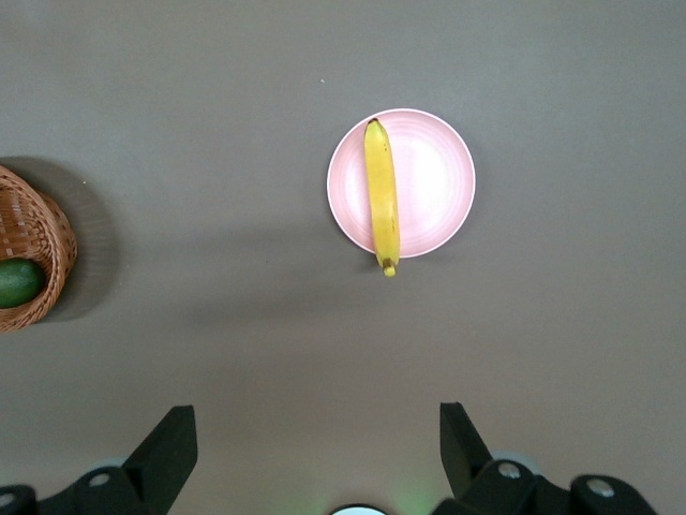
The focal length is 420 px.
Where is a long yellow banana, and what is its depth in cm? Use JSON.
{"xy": [377, 145], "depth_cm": 51.0}
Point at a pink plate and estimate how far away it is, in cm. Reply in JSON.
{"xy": [432, 160], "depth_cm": 55.4}
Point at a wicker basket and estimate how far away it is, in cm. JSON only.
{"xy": [36, 233], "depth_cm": 60.3}
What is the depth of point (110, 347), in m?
0.654
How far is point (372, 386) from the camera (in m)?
0.644
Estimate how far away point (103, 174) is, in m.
0.594
